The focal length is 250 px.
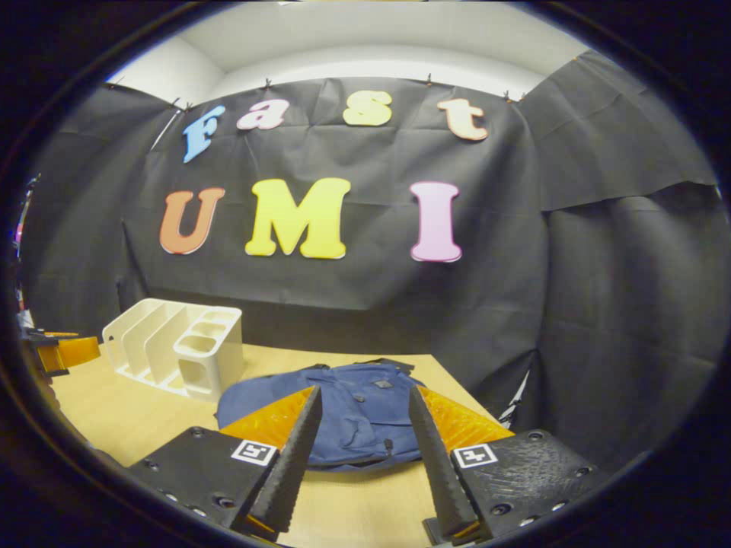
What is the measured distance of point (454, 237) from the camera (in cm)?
74.7

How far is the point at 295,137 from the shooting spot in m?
0.818

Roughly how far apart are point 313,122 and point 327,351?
3.247ft

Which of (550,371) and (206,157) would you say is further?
(206,157)

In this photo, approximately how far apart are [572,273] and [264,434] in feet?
2.700

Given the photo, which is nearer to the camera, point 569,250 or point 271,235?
point 569,250

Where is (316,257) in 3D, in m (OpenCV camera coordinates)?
(-0.155, -0.062, 0.788)

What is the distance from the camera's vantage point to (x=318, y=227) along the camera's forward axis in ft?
2.595

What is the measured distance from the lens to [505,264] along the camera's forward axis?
0.726 m

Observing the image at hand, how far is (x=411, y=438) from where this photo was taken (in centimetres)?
26.6

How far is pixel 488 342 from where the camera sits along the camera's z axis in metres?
0.734

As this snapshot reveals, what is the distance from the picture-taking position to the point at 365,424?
0.283 meters

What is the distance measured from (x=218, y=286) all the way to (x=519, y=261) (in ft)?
3.369

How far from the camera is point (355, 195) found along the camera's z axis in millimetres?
796

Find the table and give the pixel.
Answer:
[134,426]

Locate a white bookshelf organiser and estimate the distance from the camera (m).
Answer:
(176,345), 0.372 m

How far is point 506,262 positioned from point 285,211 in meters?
0.756

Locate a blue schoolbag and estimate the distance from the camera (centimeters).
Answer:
[347, 415], 30.2 centimeters

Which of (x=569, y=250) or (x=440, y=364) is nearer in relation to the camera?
(x=569, y=250)

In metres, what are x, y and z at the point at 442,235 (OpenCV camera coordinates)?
(0.236, -0.139, 0.744)
